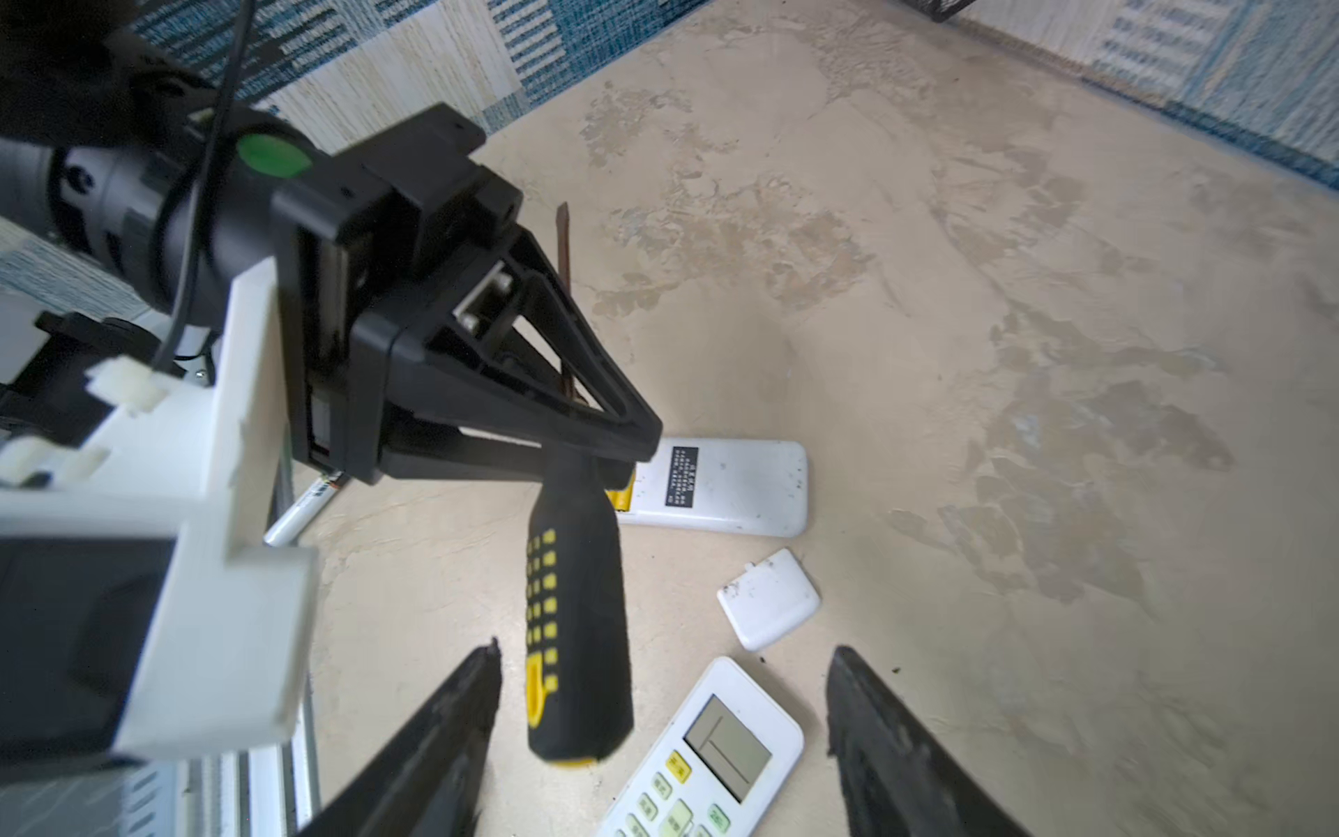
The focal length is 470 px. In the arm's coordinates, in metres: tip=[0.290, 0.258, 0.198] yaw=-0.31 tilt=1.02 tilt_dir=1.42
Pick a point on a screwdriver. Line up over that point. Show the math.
Screwdriver: at (576, 616)
Where the gripper would land: (741, 696)
Offset right in the image: about -0.025 m
Offset up in the image: about 0.014 m
Image right, in the arm's axes = (cos(yaw), sin(yaw)) = (cos(-0.31), sin(-0.31)) = (0.952, -0.305)
Image up, in the arm's axes = (-sin(yaw), cos(yaw)) = (0.305, 0.952)
Move = offset right * image right + offset up * image up = -0.025 * (0.952, -0.305) + 0.014 * (0.305, 0.952) = (-0.020, 0.021) m
Goal = tip + move = (0.290, 0.258) + (-0.020, 0.021) = (0.270, 0.279) m
Length of the move = sqrt((-0.020)^2 + 0.021^2) = 0.029 m
Lined up before moving (within 0.02 m)? 0.029 >= 0.02, so no
